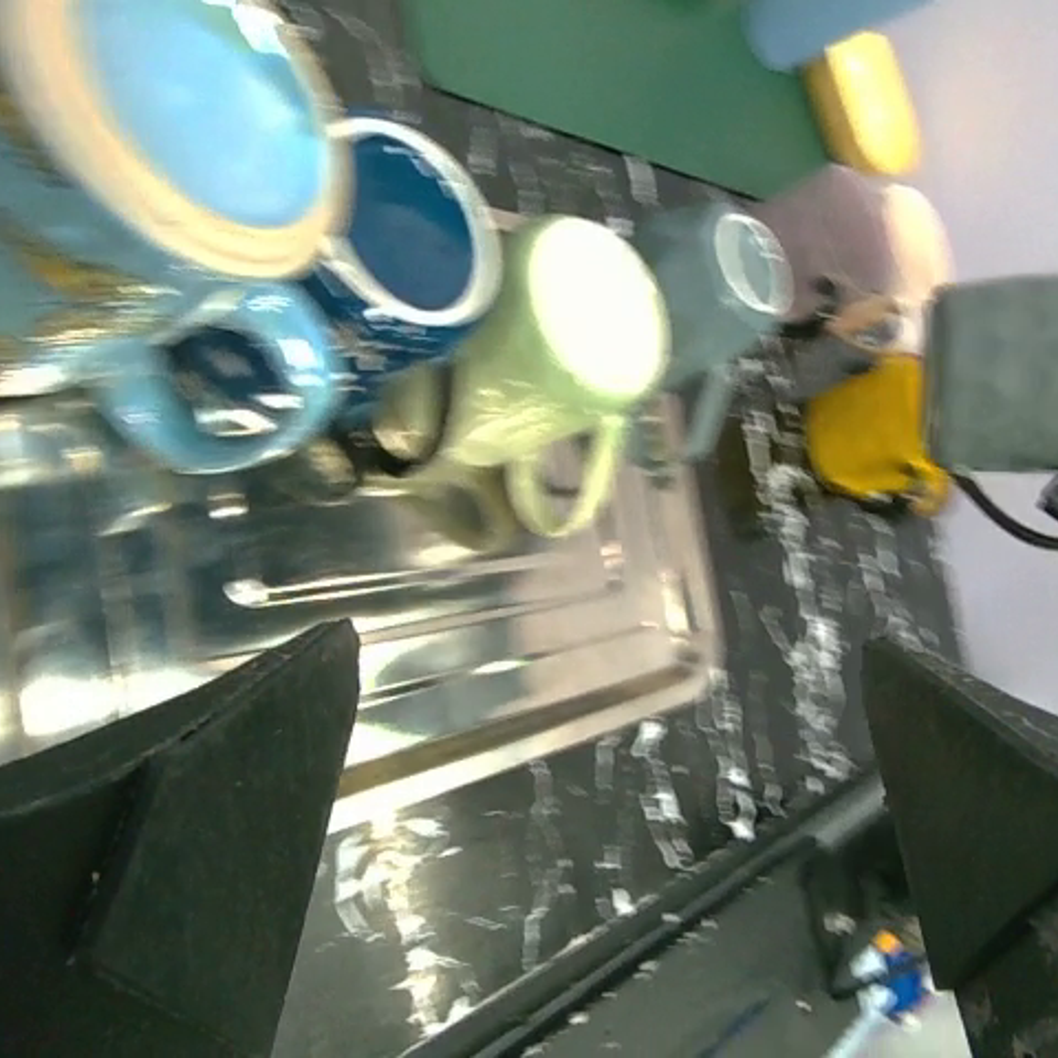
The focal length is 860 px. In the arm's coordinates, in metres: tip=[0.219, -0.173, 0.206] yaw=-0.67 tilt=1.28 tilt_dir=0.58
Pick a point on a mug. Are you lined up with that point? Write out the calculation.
Mug: pixel (109, 210)
Where the gripper would land if it went straight down: (176, 706)
Gap right in the picture ≈ -0.071 m
Gap up in the picture ≈ 0.091 m
Picture right, in the arm's axes = (cos(yaw), sin(yaw)) = (cos(-0.67), sin(-0.67)) = (0.784, -0.621)
Picture up, in the arm's axes = (-sin(yaw), cos(yaw)) = (0.621, 0.784)
Move = gap right × picture right + gap up × picture up = -0.071 × (0.784, -0.621) + 0.091 × (0.621, 0.784) = (0.001, 0.115) m
Goal = tip + move = (0.219, -0.173) + (0.001, 0.115) = (0.220, -0.058) m
Length of the move = √(0.001² + 0.115²) = 0.115 m
Lined up (within 0.02 m)? 0.115 ≥ 0.02, so no
